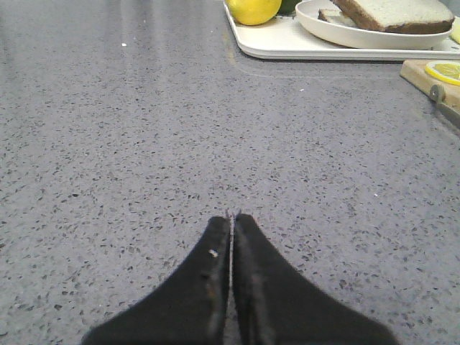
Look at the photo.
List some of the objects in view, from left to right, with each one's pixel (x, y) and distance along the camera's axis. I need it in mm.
1. white tray: [280, 37], 457 mm
2. white plate: [307, 11], 512 mm
3. bread slice: [336, 16], 470 mm
4. bread slice: [405, 16], 409 mm
5. wooden cutting board: [412, 70], 352 mm

